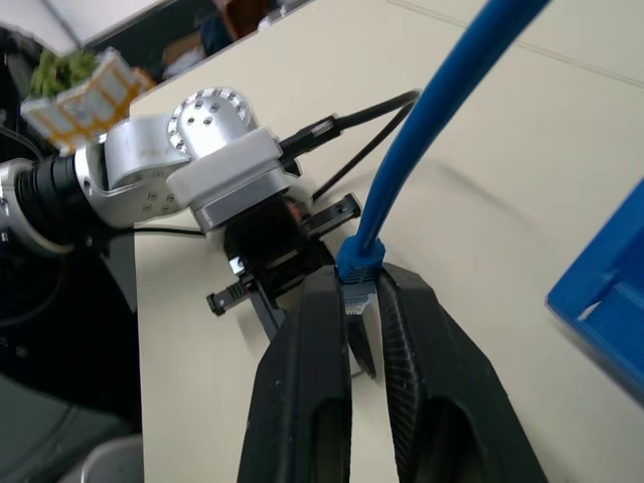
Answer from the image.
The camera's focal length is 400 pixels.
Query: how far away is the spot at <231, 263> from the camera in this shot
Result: 19.7 centimeters
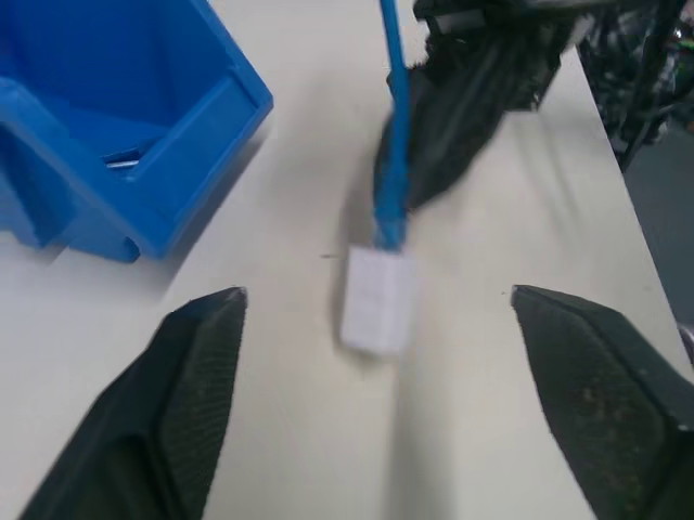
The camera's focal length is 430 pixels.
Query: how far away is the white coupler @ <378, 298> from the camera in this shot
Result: 15.8 centimeters
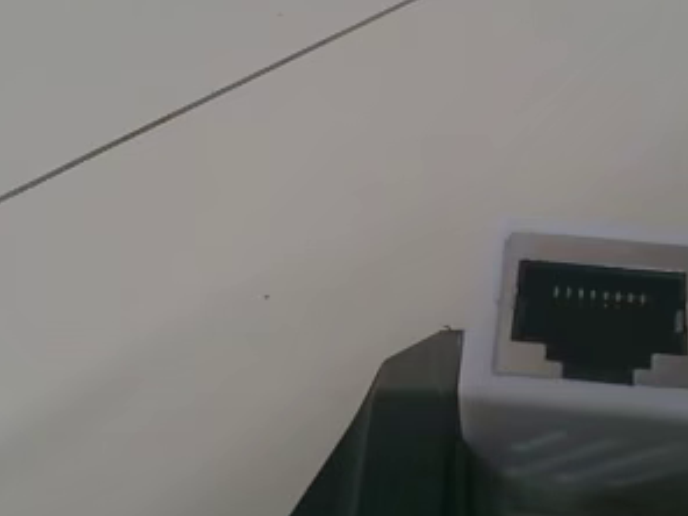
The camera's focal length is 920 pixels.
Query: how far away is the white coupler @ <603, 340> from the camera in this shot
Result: 7.0 centimeters
